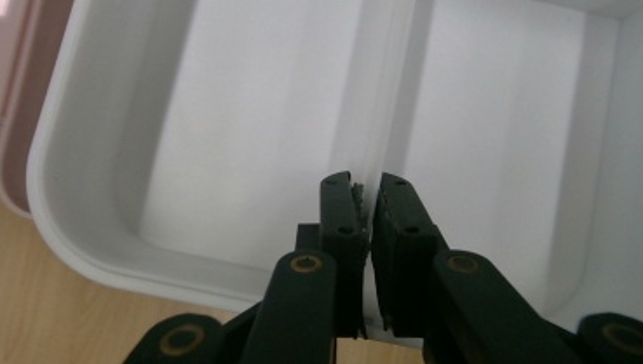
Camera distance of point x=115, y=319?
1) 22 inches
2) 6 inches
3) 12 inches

3) 12 inches

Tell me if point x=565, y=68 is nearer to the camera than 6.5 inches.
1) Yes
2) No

2) No

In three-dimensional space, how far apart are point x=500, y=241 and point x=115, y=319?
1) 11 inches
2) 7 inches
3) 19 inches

1) 11 inches

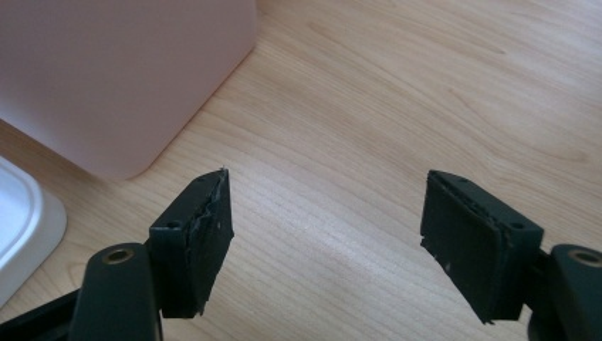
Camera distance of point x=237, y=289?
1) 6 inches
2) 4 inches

1) 6 inches

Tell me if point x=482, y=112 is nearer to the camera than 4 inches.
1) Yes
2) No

2) No

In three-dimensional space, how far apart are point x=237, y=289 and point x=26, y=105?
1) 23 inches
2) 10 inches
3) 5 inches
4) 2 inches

3) 5 inches

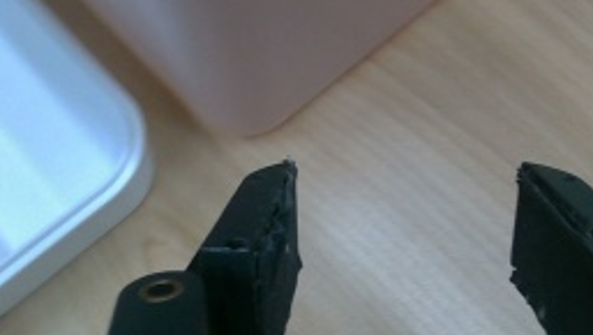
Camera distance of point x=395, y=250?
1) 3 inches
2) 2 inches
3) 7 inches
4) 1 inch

3) 7 inches

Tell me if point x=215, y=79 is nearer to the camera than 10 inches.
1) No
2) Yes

2) Yes

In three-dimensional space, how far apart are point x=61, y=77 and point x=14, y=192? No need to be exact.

2 inches.

